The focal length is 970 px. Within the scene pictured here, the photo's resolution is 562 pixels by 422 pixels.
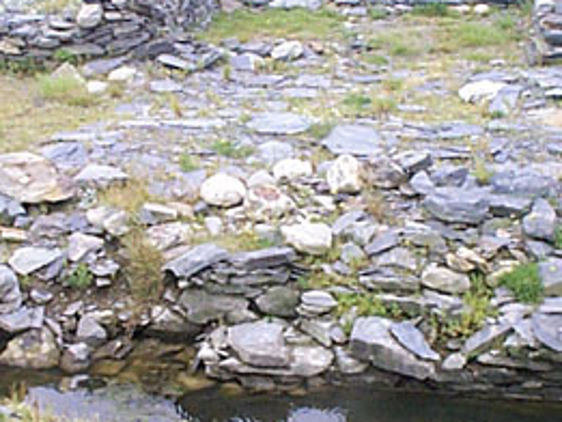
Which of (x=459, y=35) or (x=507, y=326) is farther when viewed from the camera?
(x=459, y=35)

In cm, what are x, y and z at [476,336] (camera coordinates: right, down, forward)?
(125, 81, 632)

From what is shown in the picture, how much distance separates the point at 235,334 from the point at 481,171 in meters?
2.49

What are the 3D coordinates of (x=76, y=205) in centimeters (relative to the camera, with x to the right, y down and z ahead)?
(-162, -4, 759)

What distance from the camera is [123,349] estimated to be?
665 cm

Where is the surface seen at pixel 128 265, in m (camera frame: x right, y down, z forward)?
(-1.12, 0.40, 7.02)

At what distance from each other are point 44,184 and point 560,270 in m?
3.93

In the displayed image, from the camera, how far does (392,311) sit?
21.7ft

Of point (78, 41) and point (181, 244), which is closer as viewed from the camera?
point (181, 244)

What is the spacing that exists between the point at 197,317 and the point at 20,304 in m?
1.27

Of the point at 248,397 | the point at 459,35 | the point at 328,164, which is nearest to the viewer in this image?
the point at 248,397

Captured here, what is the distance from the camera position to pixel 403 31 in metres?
13.1

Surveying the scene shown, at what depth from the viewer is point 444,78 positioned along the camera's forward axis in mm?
10799

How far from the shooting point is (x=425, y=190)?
745 cm

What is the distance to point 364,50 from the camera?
1209cm

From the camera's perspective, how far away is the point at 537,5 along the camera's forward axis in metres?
12.3

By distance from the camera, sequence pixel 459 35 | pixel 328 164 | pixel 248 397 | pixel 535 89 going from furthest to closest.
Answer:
pixel 459 35 > pixel 535 89 > pixel 328 164 > pixel 248 397

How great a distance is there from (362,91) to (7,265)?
4.68 m

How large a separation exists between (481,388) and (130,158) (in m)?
3.60

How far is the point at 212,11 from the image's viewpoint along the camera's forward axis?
47.0 ft

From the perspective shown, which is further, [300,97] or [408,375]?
[300,97]

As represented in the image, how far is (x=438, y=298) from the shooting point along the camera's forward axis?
6.63 m

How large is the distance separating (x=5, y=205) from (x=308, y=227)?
7.86 feet
